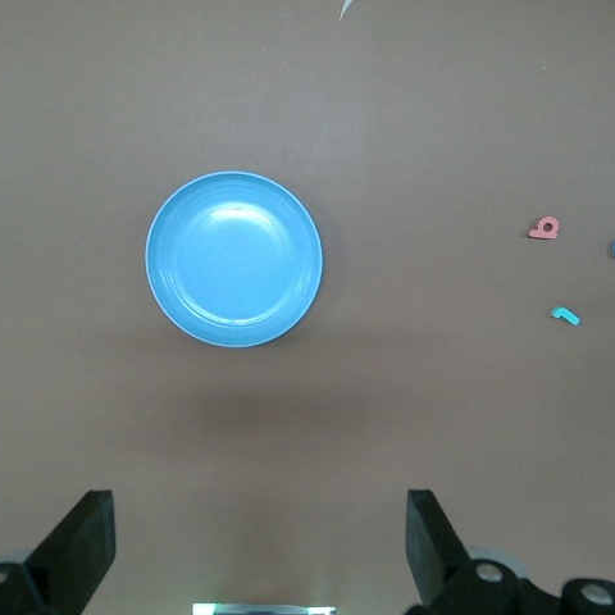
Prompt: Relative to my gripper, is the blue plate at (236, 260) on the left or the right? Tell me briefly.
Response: I'm going with left.

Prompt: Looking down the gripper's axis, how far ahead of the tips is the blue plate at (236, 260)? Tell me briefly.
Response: Roughly 41.9 centimeters.

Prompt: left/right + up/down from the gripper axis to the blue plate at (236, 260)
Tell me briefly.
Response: Go 5.6 centimeters to the left and 8.6 centimeters up.

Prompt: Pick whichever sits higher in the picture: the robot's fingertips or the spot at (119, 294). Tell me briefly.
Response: In the picture, the spot at (119, 294) appears higher than the robot's fingertips.

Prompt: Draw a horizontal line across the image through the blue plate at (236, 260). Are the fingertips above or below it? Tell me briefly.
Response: In the image, the fingertips are below the blue plate at (236, 260).

